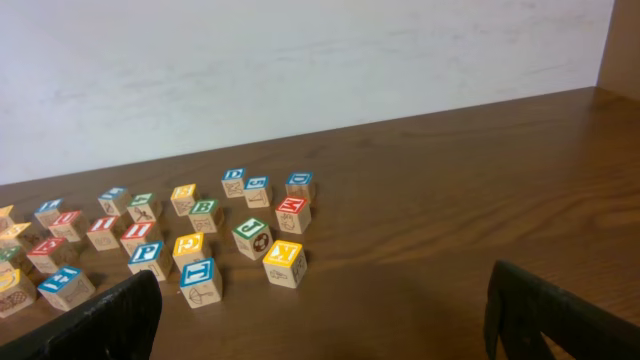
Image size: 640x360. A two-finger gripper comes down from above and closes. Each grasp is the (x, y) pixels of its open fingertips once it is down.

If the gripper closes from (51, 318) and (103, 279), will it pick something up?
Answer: Yes

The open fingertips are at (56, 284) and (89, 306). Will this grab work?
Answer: Yes

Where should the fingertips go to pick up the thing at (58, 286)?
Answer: [[27, 315], [110, 269]]

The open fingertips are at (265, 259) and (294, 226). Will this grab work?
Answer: No

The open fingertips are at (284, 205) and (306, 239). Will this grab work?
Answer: Yes

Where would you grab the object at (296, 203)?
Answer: [[274, 216], [318, 225]]

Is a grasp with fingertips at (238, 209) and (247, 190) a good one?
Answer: No

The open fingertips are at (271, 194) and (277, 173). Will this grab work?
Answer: No

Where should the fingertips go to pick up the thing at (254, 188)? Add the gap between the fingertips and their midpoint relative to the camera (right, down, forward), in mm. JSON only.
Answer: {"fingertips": [[242, 199], [280, 196]], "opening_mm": 53, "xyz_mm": [-75, 26, 439]}

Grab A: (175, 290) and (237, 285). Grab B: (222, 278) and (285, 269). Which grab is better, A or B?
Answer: A

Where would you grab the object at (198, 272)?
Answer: [[178, 295], [233, 281]]

